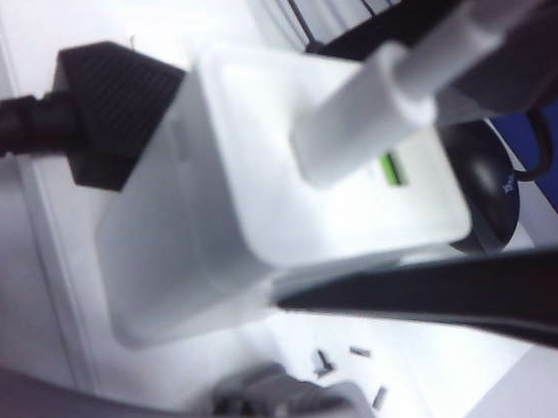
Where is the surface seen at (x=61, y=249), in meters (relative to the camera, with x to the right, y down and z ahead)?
(-0.049, 0.009, 0.103)

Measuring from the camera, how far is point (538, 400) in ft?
0.864

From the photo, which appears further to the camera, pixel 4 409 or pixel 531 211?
pixel 531 211

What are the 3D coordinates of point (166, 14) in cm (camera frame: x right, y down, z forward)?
(-3.8, -6.6, 15.8)

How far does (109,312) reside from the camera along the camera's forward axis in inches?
3.99

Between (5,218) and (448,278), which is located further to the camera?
(5,218)

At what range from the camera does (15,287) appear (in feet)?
0.346

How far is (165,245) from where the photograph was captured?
0.071 m

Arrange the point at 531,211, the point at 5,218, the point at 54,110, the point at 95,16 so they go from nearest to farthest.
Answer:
the point at 54,110, the point at 5,218, the point at 95,16, the point at 531,211

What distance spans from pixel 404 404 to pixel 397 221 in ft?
0.371

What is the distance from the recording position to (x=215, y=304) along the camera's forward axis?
68 mm

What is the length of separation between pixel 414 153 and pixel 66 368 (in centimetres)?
8.9

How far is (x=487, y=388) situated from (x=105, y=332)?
0.166m

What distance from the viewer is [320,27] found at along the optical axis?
24.8cm

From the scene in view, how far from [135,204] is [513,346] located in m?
0.204

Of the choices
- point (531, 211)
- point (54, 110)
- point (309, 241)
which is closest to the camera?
point (309, 241)

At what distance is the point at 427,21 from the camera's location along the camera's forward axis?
0.261 feet

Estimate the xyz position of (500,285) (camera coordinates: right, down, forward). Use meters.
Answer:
(0.032, 0.011, 0.067)

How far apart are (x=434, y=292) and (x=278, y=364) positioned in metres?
0.060

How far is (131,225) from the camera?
3.26 inches

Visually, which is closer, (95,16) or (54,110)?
(54,110)

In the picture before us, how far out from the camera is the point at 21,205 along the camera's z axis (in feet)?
0.373

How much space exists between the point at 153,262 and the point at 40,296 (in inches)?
1.92
